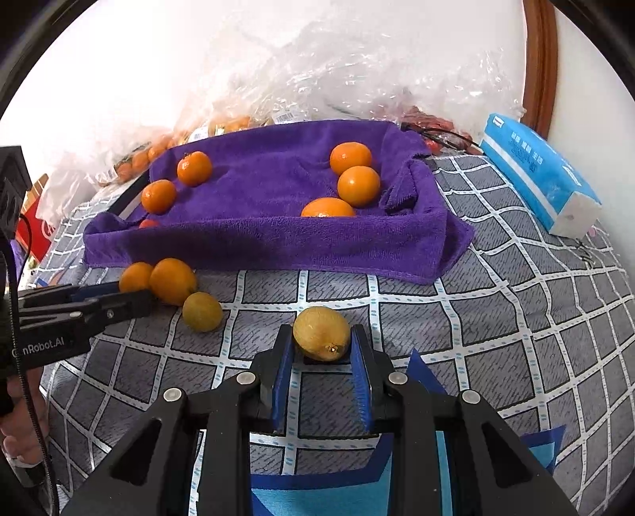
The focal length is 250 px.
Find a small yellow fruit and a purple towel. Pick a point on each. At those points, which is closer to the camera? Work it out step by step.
Small yellow fruit: pixel (320, 330), depth ≈ 10.6 cm
Purple towel: pixel (241, 219), depth ≈ 13.8 cm
Depths: 10.6 < 13.8
Closer: small yellow fruit
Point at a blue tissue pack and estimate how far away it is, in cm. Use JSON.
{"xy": [508, 142], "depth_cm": 18.1}
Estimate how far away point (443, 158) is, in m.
0.238
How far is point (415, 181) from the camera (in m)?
0.162
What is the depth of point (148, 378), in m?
0.111
